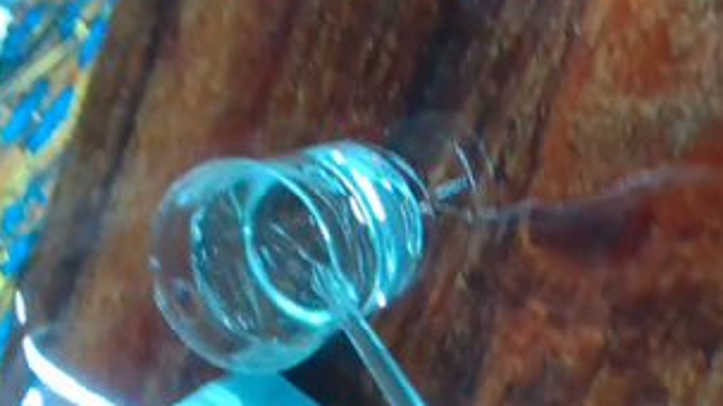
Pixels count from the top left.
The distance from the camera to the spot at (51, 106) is 54.8 centimeters.
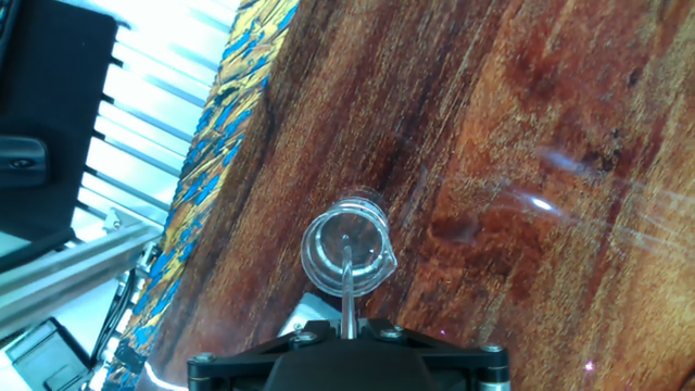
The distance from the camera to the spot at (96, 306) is 55.4 centimeters.
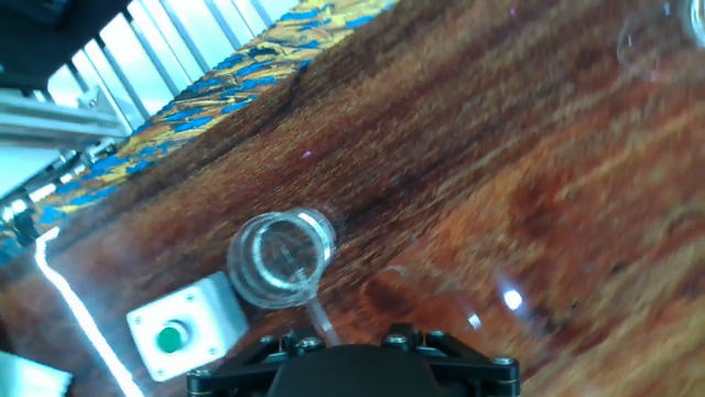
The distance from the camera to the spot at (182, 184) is 52.3 centimeters.
